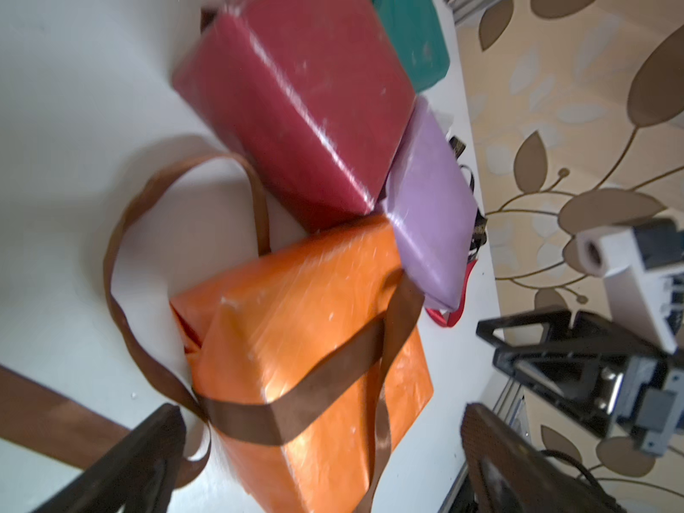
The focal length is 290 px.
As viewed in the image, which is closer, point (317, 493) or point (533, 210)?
point (317, 493)

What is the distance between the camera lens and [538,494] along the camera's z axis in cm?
6.6

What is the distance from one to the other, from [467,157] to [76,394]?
2.002 ft

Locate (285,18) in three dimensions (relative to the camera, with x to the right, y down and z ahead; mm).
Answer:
(-31, -120, 153)

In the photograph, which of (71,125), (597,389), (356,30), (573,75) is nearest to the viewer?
(71,125)

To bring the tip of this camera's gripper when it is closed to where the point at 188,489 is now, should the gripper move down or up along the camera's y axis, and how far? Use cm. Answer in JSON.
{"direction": "down", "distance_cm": 7.9}

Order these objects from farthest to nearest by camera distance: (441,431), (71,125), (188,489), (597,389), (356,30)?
(441,431) > (597,389) > (356,30) > (188,489) > (71,125)

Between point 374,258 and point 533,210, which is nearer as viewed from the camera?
point 374,258

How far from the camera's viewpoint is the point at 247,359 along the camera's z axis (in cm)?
11.9

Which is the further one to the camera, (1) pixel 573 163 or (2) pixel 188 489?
(1) pixel 573 163

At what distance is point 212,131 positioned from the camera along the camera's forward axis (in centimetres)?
19.4

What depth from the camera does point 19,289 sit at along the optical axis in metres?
0.121

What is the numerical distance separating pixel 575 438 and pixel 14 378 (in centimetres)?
87.6

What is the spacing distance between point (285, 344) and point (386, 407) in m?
0.088

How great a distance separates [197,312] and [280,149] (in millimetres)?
104

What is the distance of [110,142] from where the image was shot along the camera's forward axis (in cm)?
15.0

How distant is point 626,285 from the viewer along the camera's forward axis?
9.33 inches

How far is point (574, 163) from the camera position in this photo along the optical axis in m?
0.567

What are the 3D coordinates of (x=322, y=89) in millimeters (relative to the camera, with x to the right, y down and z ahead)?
(-12, -93, 170)

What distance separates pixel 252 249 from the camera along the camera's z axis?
20.8 centimetres

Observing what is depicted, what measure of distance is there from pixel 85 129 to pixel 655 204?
0.750 meters

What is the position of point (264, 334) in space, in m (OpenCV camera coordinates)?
(-0.035, 0.032, 0.125)

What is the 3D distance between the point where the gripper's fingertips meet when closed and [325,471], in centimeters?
6.9

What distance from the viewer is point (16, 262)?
0.120m

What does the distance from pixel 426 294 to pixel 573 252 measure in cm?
48.6

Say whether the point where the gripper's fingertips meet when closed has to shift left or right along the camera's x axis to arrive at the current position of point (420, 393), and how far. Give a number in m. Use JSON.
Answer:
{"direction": "right", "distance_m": 0.063}

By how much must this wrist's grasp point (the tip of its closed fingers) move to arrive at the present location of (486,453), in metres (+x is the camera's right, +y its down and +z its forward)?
(0.047, 0.002, -0.011)
